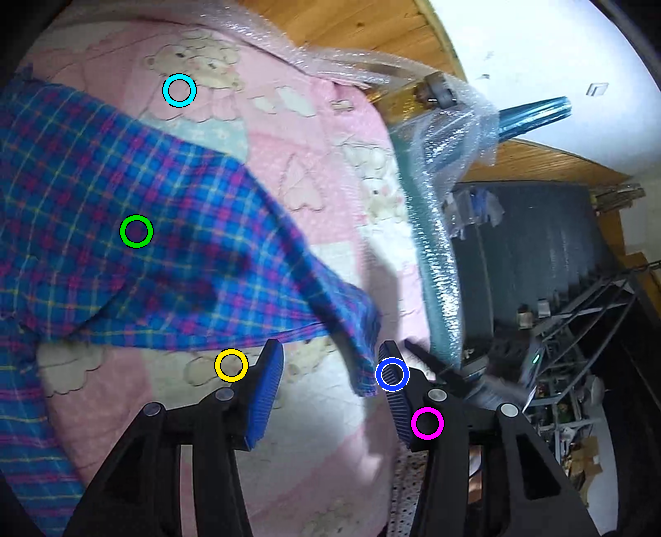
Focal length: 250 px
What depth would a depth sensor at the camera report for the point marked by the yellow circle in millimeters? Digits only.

154

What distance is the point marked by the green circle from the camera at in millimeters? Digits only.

116

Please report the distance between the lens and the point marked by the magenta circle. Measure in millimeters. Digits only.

65

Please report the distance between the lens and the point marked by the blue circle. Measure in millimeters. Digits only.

96

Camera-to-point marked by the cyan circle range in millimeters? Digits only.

129

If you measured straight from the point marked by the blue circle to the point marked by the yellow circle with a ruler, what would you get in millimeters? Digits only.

109

